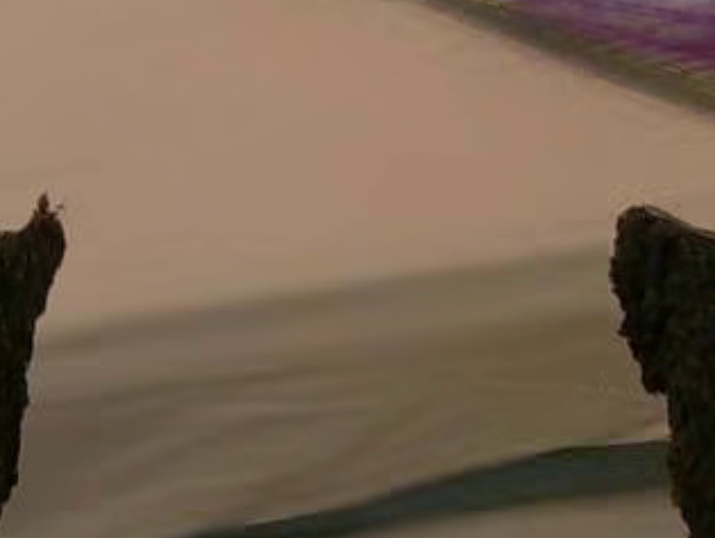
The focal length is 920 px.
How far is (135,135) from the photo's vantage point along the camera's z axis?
1.407 feet

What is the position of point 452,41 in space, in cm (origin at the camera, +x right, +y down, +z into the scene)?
(4.5, -10.9, 44.0)

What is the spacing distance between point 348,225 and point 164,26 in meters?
0.15

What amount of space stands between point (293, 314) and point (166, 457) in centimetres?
11.8

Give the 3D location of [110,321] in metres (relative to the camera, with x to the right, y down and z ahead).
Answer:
(-0.108, 0.023, 0.394)

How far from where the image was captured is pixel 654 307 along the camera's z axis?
0.11 m

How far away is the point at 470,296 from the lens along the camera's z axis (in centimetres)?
40.3

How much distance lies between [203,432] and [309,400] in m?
0.06

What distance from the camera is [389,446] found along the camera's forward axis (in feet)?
1.58

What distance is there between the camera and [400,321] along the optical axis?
40.6 centimetres

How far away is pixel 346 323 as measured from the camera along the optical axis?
40.4cm

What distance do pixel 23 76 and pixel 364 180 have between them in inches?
7.32

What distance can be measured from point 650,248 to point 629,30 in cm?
30.0

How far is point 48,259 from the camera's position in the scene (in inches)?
4.36

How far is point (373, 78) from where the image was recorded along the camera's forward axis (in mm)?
435

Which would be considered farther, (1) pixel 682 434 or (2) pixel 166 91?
(2) pixel 166 91

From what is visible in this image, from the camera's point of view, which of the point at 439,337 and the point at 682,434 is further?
the point at 439,337

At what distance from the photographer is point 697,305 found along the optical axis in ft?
0.32

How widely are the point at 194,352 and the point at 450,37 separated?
19.3 centimetres

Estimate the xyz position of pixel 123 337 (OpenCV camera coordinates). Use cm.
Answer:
(-10.2, 3.0, 39.4)
